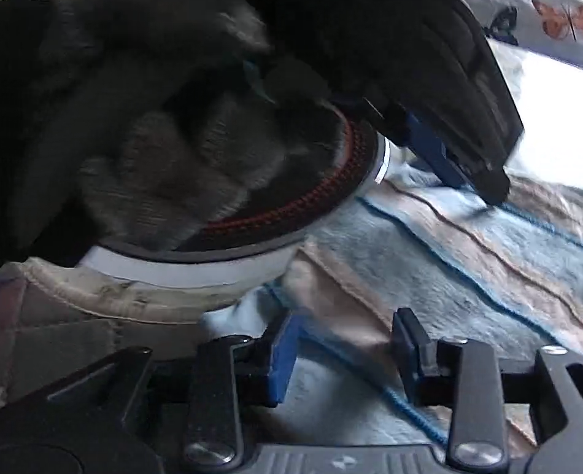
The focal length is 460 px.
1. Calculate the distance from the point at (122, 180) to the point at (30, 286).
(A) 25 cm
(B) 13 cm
B
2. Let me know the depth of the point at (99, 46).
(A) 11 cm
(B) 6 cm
A
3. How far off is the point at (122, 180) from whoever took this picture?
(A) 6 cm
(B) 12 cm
B
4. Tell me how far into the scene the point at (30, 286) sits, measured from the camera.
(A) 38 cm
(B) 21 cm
B
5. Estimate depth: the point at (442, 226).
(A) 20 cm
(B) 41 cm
A
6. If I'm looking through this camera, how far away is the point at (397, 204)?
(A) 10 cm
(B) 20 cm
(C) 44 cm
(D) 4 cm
B
